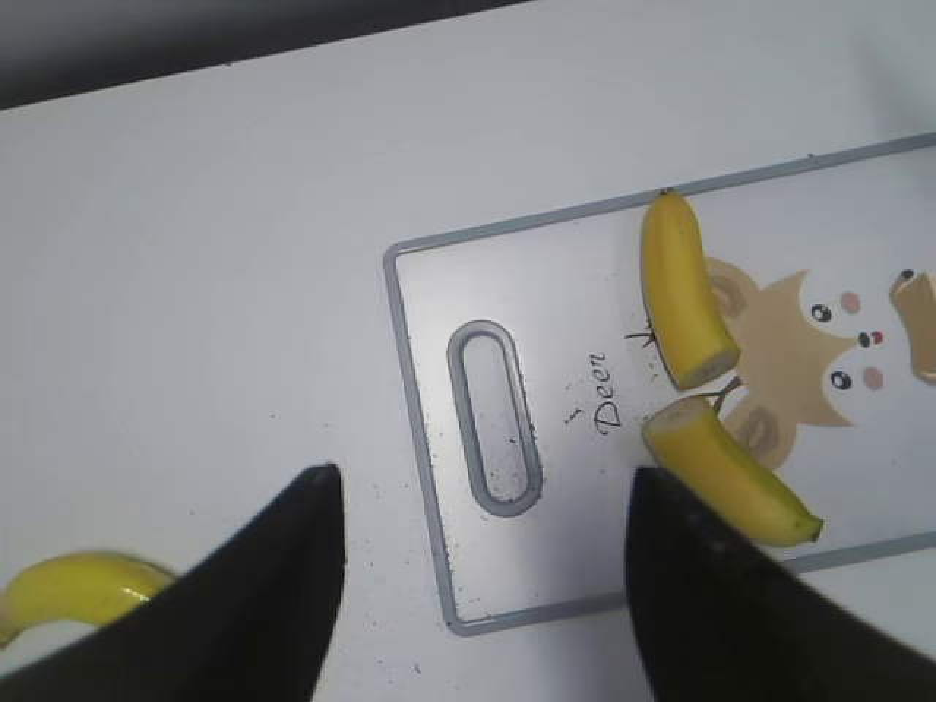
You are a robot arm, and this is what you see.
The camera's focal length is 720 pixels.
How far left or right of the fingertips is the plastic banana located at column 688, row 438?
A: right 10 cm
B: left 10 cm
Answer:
A
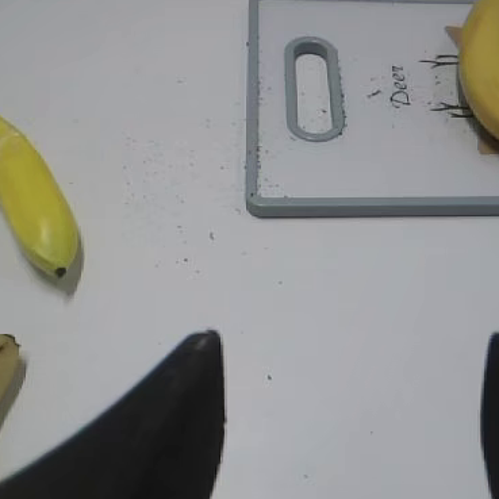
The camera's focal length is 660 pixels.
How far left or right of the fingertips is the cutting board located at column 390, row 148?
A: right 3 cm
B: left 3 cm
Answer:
A
